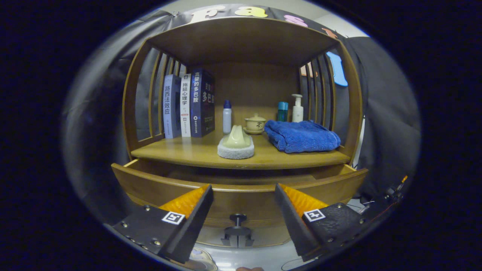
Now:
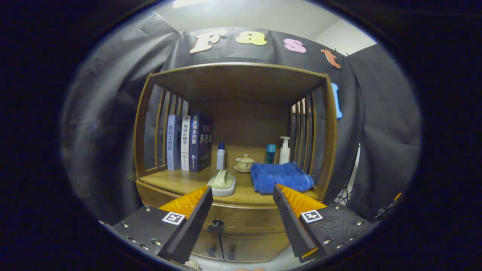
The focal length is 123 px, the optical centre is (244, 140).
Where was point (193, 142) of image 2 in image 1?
[195, 100]
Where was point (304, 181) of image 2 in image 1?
[331, 137]
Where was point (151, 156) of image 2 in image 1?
[145, 130]
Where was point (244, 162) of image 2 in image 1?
[255, 120]
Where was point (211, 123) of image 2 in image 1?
[213, 83]
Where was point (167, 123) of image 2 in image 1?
[163, 84]
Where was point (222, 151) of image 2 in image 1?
[228, 110]
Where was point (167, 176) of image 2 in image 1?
[164, 145]
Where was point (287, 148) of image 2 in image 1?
[300, 107]
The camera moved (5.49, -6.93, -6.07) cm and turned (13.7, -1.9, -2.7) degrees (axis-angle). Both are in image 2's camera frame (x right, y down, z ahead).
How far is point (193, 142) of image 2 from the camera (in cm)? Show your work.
Match in image 1: (195, 100)
Lens distortion: too large to triangulate
Estimated depth ~ 44.5 cm
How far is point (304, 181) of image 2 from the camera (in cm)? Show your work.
Match in image 1: (331, 137)
Lens distortion: too large to triangulate
Estimated depth ~ 29.5 cm
